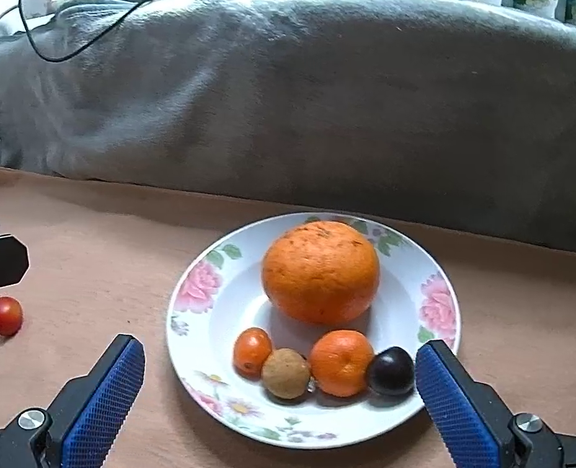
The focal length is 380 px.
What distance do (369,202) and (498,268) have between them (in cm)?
11.5

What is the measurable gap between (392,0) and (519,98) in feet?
0.342

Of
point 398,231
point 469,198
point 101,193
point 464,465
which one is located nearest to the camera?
point 464,465

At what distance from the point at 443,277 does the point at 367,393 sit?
9.0 cm

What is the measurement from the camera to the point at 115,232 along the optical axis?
335mm

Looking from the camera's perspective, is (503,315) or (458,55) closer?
(458,55)

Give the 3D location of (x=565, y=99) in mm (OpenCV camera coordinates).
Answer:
(185, -90, 193)

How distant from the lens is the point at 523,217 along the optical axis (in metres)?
0.259

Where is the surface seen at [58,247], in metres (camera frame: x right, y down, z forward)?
(-0.223, 0.013, 0.325)

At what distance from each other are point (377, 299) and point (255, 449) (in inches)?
4.97

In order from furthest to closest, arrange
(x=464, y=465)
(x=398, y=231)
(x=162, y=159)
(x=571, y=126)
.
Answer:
1. (x=162, y=159)
2. (x=398, y=231)
3. (x=571, y=126)
4. (x=464, y=465)

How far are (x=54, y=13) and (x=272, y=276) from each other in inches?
14.43

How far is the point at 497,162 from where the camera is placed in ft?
0.791

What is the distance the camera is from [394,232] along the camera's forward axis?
26.9 centimetres

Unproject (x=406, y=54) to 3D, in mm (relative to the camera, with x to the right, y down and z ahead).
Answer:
(76, -115, 218)

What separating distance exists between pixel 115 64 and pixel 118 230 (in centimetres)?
15.5

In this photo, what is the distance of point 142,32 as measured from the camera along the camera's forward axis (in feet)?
0.880

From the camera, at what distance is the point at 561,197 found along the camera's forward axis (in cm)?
23.6

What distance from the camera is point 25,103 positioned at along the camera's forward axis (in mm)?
369

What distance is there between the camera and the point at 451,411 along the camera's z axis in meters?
0.084

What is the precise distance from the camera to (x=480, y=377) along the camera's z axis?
20.3 cm

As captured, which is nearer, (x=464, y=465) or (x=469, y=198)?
(x=464, y=465)
